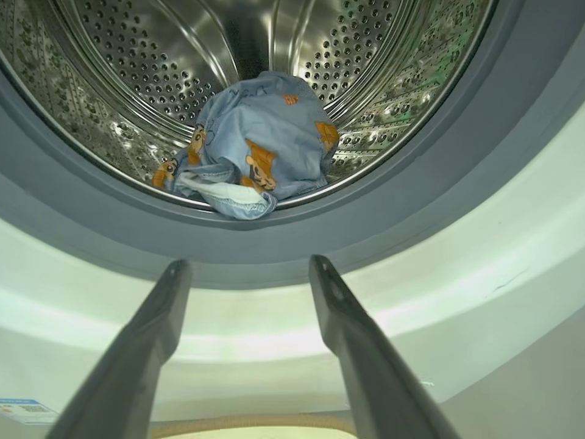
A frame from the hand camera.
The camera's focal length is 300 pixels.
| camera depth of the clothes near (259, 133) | 248 mm |
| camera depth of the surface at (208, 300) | 214 mm |
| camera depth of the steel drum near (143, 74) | 438 mm |
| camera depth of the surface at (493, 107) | 171 mm |
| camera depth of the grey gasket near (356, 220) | 228 mm |
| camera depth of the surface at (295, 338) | 260 mm |
